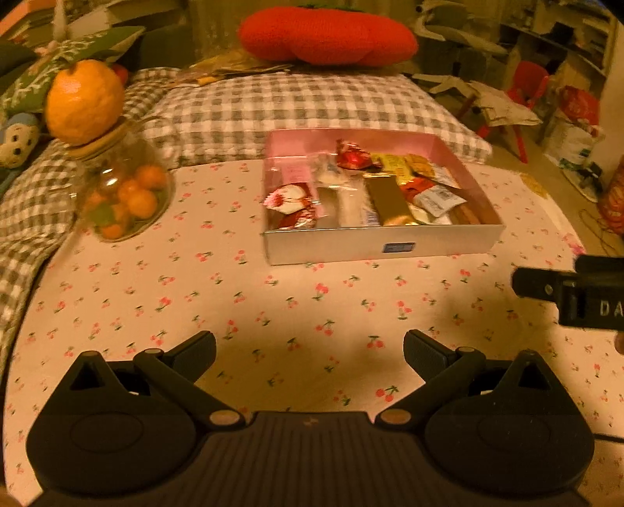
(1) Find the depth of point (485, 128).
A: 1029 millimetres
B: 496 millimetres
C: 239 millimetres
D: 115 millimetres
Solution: A
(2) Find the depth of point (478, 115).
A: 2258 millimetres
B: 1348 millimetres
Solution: B
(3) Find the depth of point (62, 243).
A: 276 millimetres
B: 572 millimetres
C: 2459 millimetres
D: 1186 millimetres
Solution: A
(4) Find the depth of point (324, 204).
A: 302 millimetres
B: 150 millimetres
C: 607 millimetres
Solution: A
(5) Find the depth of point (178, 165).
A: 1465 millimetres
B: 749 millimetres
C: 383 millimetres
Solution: C
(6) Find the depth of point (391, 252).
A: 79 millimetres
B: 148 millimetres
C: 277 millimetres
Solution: C
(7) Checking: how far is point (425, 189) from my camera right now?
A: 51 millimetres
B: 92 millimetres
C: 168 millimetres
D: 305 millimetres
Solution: D
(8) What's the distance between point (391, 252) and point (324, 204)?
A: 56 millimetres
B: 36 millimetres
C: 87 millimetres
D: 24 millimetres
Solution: C
